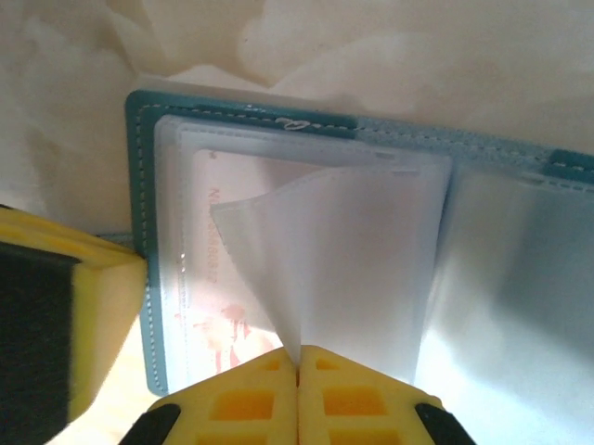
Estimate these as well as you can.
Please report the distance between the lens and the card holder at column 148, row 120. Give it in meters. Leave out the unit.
0.095

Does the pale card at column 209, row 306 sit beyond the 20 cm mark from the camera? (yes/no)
No

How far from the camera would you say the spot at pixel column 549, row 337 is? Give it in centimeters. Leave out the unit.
9.8

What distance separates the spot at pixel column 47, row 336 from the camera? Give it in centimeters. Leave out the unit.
6.6

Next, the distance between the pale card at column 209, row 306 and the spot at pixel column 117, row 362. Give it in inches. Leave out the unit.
2.0

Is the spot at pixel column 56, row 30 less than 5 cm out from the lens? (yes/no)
No

